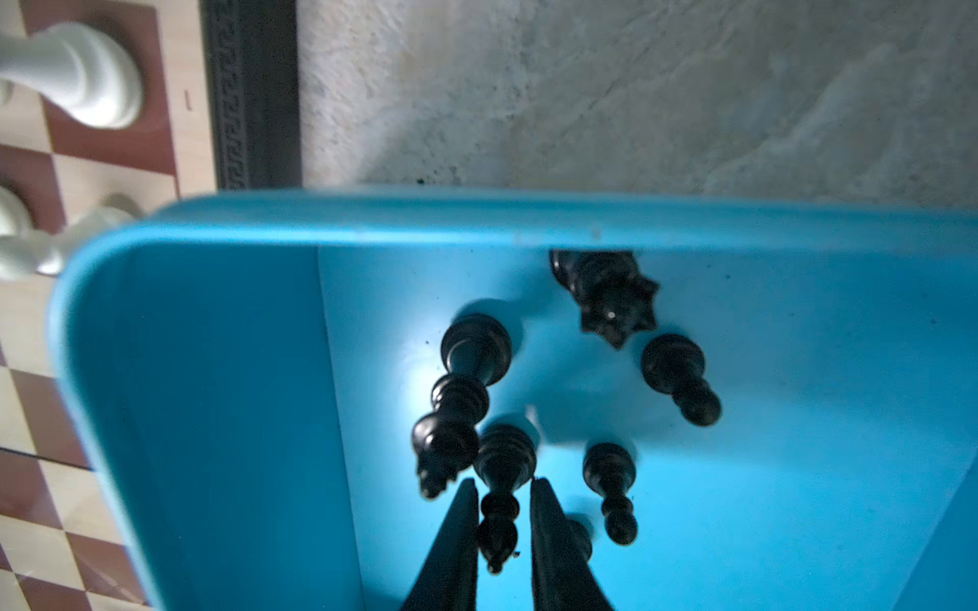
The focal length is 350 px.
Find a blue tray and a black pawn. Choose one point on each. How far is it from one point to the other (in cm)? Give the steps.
Blue tray: at (249, 323), depth ≈ 7.1 cm
Black pawn: at (674, 361), depth ≈ 8.6 cm
Offset across the image ≈ 9.6 cm
Depth offset = 8.6 - 7.1 = 1.5 cm
Straight-line distance = √(offset across the image² + depth offset²) = √(9.6² + 1.5²) = 9.7 cm
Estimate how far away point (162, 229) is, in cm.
3.5
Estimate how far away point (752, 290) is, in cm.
8.7
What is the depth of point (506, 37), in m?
0.078
